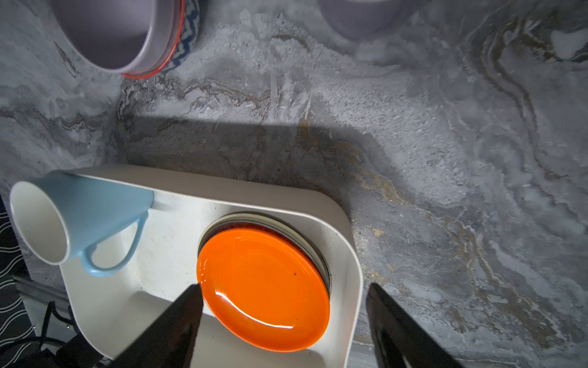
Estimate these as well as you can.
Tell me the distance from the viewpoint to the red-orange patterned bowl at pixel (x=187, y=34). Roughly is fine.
18 cm
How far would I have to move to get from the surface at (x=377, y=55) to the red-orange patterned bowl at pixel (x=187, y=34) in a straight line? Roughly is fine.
16 cm
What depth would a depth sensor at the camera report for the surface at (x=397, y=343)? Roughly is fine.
7 cm
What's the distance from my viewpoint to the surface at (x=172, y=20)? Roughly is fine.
16 cm
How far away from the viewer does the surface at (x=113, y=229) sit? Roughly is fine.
24 cm
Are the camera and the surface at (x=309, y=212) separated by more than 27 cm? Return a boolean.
false
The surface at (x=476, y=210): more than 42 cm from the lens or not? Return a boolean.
false
